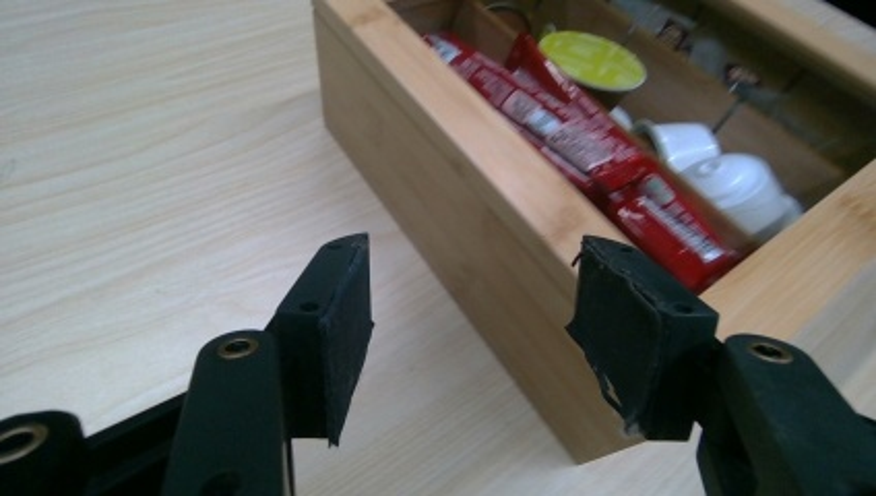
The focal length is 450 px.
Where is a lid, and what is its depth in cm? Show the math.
Position in the image: (598, 63)
Edge pixels: (539, 43), (643, 78)
Apparent span = √((643 - 539)² + (78 - 43)²) = 110 px
True span ≈ 5.3 cm
Distance = focal length × true span / apparent span = 450 × 5.3 / 110 = 21.7 cm
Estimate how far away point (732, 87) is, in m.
0.24
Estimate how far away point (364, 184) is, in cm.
25.4
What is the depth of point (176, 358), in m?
0.19
